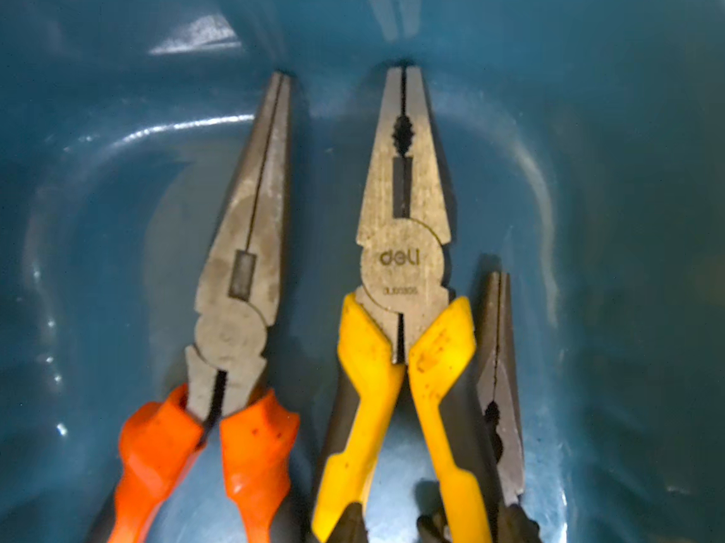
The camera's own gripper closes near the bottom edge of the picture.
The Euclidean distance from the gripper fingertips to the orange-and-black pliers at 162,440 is 0.065 m.
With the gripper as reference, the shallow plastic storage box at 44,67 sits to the left.
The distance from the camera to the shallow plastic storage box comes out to 0.087 m.
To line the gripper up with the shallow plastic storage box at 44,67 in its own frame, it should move 0.078 m left and 0.087 m up.
